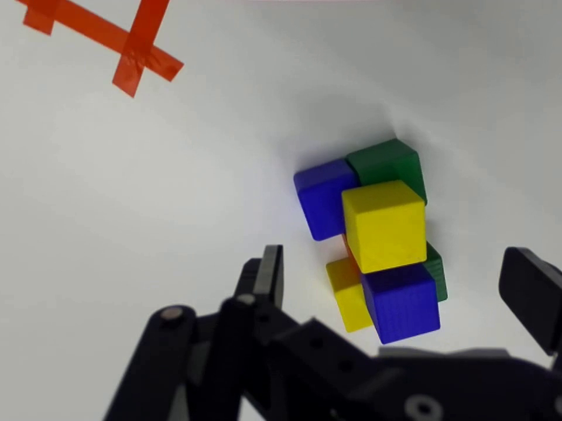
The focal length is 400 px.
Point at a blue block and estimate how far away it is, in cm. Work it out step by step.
Pixel: (325, 180)
Endpoints: (320, 165), (342, 232)
Span in the image = √((342 - 320)² + (232 - 165)²) = 71 px
Real span ≈ 6.0 cm
Distance from the camera = focal length · real span / span in the image = 400 · 6.0 / 71 = 33.8 cm
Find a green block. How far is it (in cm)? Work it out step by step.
Pixel: (384, 162)
Endpoints: (350, 153), (422, 174)
Span in the image = √((422 - 350)² + (174 - 153)²) = 75 px
Real span ≈ 6.4 cm
Distance from the camera = focal length · real span / span in the image = 400 · 6.4 / 75 = 34.1 cm
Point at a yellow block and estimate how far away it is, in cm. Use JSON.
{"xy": [384, 208], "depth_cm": 27.2}
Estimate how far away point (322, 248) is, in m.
0.39
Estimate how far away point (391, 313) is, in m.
0.31
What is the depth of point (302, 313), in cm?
41.9
